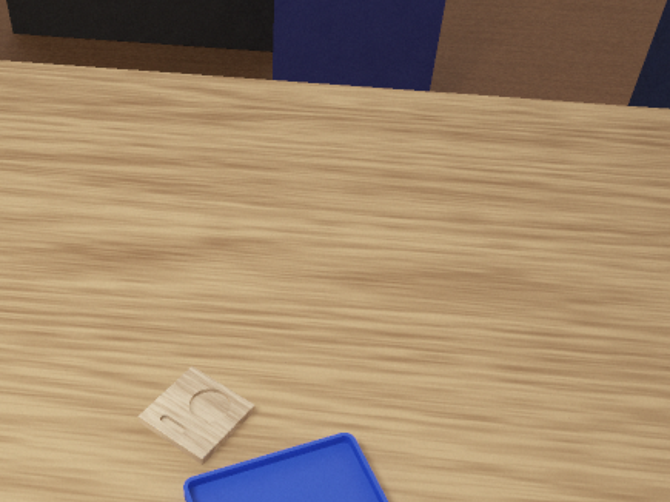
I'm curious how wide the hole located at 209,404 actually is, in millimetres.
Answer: 32
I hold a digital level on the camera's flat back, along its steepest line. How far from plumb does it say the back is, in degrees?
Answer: 43
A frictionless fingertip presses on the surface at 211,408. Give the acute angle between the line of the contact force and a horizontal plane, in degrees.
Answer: 90
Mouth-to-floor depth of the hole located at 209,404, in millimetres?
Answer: 4
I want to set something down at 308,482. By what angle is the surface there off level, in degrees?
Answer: 0
